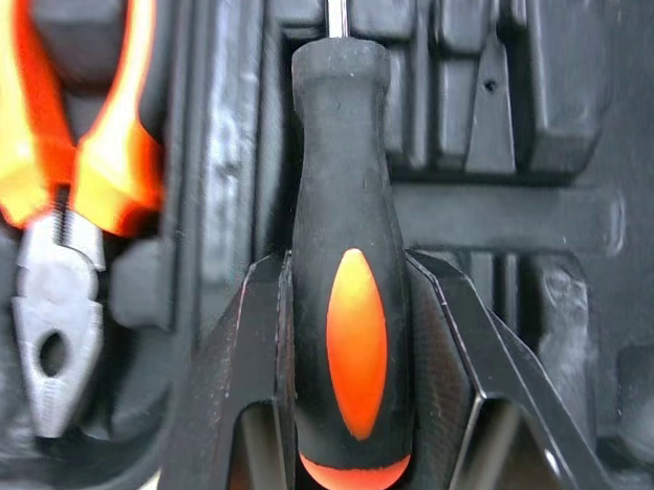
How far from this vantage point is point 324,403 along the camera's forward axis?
80 mm

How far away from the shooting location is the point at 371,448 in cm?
8.1

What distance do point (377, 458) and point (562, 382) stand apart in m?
0.06

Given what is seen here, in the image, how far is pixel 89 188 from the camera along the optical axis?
4.04 inches

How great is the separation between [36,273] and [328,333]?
0.08 m

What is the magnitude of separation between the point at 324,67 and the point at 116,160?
56 mm

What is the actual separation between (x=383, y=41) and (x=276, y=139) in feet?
0.13

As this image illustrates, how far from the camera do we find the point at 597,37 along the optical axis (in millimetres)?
106

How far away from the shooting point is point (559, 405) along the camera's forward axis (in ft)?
0.18

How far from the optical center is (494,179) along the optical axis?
0.388ft

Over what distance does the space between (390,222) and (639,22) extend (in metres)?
0.10

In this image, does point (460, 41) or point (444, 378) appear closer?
point (444, 378)

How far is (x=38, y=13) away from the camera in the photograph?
107 millimetres

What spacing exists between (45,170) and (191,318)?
0.06m

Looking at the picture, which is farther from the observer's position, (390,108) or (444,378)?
(390,108)

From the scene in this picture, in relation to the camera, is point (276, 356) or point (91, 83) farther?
point (91, 83)

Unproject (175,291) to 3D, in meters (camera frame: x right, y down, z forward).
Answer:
(-0.036, 0.011, 0.097)

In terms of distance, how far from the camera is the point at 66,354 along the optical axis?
0.354 ft

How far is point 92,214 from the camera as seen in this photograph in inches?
4.12

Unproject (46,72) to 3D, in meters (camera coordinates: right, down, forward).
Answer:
(-0.080, -0.049, 0.115)

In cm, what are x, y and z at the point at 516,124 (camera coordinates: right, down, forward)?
(5.2, -3.3, 11.2)
